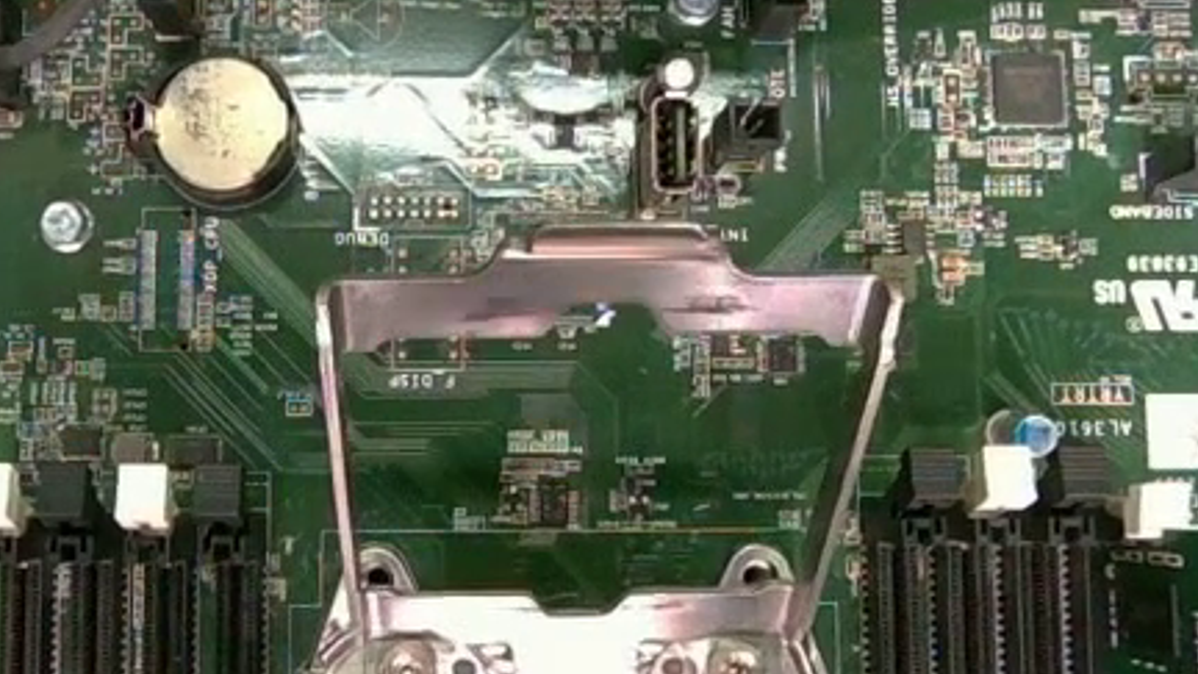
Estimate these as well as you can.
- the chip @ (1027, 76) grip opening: 11 mm
